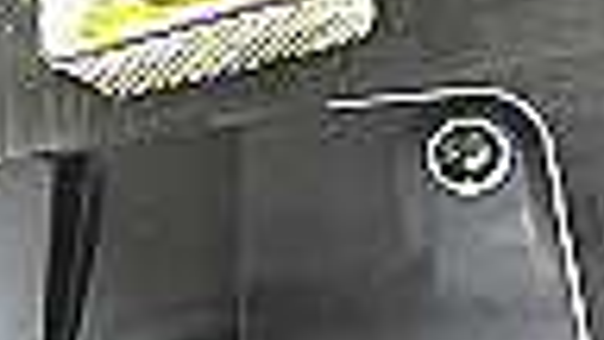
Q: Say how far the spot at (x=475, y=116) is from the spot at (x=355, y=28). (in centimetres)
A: 30.7cm
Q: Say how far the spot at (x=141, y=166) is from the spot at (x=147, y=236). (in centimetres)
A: 7.2cm
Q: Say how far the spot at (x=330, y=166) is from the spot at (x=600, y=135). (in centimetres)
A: 37.8cm
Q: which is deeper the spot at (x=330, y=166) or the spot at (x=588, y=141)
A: the spot at (x=588, y=141)
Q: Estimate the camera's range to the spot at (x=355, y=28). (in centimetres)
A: 68.4cm
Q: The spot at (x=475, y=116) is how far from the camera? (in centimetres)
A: 41.3cm
